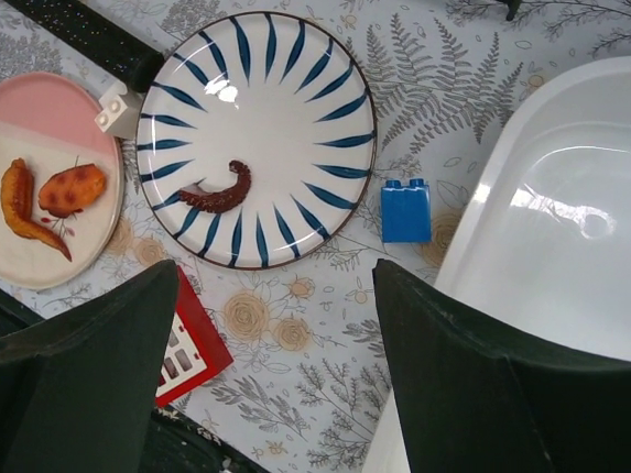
Distance from the fingertips to the plate at pixel (x=262, y=90): 0.23 metres.
The fingertips would draw level with the blue block at pixel (x=404, y=202) after a forward move of 0.11 metres.
Laterally, the blue block at pixel (x=404, y=202) lies away from the gripper tips by 0.08 metres to the right.
